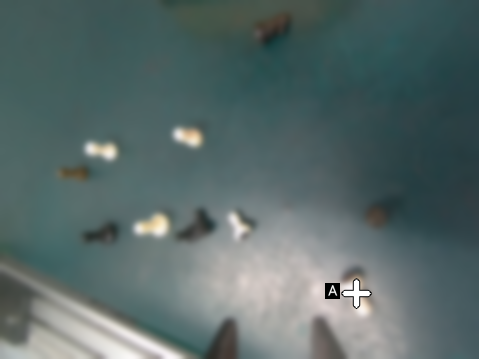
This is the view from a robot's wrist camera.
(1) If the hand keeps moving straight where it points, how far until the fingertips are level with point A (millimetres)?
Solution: 85
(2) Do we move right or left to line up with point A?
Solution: right
